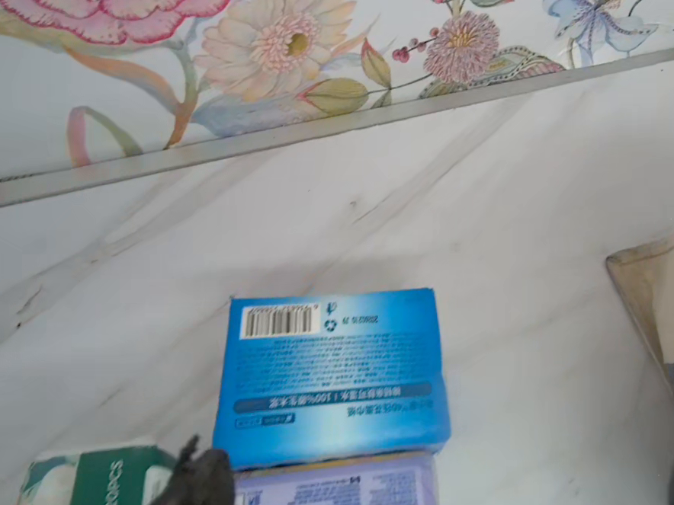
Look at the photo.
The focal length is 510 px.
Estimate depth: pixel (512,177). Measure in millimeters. ~474mm
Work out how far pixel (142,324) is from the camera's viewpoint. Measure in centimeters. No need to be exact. ~41cm
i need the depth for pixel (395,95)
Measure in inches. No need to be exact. ~21in
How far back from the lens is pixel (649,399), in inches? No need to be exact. ~15in
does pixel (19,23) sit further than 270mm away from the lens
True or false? true
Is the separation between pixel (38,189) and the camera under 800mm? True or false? true
